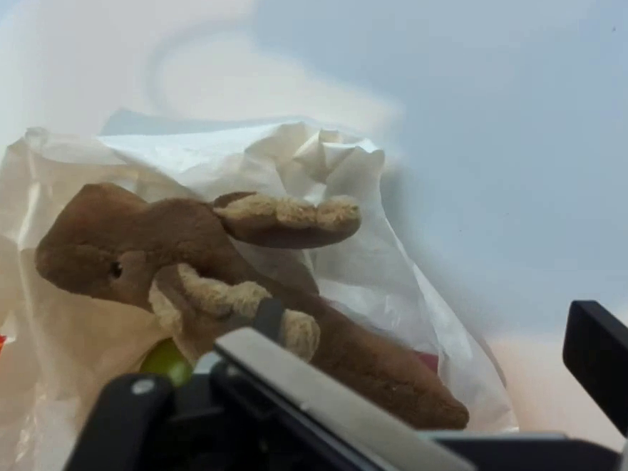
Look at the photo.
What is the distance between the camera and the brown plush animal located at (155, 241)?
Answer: Approx. 8.1 inches.
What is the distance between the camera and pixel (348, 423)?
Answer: Approx. 3.4 inches.
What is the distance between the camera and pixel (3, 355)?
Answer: Approx. 10.6 inches.
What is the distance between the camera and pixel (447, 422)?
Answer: Approx. 8.1 inches.
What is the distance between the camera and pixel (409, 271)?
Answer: Approx. 10.7 inches.
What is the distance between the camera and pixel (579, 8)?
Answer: Approx. 9.3 inches.
